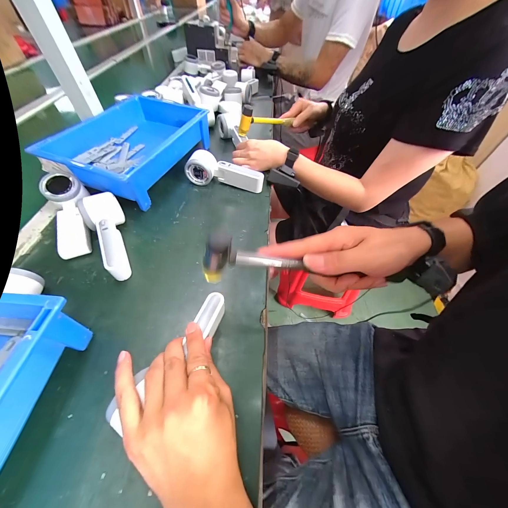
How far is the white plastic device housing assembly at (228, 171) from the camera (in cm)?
46.7
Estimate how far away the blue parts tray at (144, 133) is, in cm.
49.4
